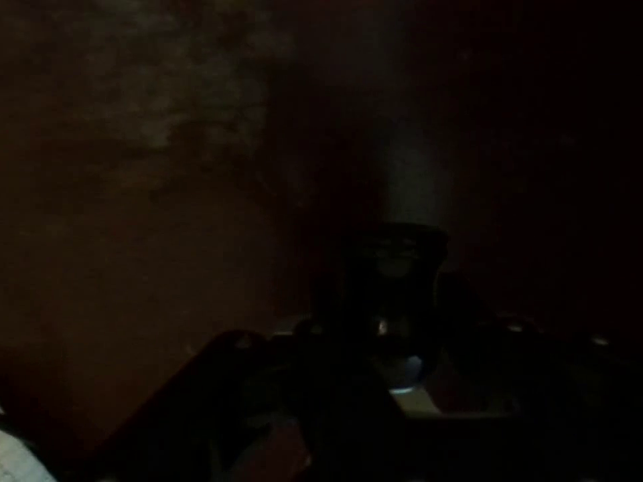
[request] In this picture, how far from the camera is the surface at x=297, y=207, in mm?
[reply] That's 187 millimeters.
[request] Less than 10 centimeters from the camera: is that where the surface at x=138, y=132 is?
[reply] No.
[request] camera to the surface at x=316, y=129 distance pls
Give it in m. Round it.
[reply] Around 0.17 meters.
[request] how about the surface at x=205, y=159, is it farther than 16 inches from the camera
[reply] No.
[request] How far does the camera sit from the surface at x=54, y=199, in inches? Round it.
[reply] Depth: 6 inches.
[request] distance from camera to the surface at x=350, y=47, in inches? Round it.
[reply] Close to 6 inches.
